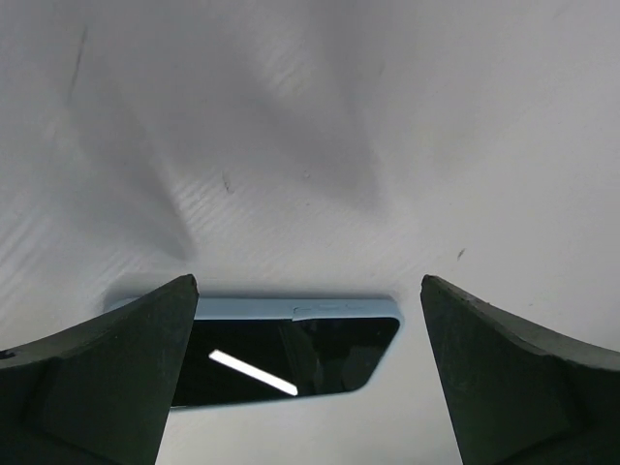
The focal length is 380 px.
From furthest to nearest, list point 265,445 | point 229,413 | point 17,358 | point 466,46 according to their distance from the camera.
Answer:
point 265,445
point 229,413
point 466,46
point 17,358

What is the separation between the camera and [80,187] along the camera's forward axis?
12.7 centimetres

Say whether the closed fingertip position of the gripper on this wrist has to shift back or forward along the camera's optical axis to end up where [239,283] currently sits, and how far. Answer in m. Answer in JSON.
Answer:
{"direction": "forward", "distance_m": 0.024}

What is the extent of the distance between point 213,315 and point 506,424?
124 mm

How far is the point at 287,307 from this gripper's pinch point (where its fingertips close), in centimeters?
4.2

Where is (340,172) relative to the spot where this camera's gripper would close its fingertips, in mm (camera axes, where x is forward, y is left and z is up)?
(1, -13, 43)

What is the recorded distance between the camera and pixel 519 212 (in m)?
0.195

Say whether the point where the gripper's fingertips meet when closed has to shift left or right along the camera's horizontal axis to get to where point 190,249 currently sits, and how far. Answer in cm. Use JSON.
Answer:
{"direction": "left", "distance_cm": 4.8}

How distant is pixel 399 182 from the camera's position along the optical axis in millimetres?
162

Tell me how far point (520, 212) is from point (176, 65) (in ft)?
0.571

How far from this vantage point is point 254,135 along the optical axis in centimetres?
13.2

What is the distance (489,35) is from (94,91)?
0.131 meters

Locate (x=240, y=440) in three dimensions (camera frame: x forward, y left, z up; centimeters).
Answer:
(26.8, 5.1, -14.3)

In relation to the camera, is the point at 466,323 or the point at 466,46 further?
the point at 466,46

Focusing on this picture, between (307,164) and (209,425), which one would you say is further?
(209,425)

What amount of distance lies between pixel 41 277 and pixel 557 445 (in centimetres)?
16.9

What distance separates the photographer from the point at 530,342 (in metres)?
0.081

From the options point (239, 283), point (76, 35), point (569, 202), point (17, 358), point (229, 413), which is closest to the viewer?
point (17, 358)

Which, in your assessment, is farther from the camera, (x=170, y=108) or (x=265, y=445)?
(x=265, y=445)

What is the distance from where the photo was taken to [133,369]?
0.315 feet

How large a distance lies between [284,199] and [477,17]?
9.2cm

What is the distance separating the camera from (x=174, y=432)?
0.239 metres

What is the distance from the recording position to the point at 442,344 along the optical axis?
124mm

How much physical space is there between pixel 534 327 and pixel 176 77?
0.120 metres

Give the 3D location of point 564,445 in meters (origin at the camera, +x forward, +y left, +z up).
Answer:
(0.068, -0.045, -0.037)

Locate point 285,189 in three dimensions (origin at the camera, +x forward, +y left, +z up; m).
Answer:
(0.149, 0.011, 0.019)

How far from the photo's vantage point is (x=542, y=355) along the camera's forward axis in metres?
0.072
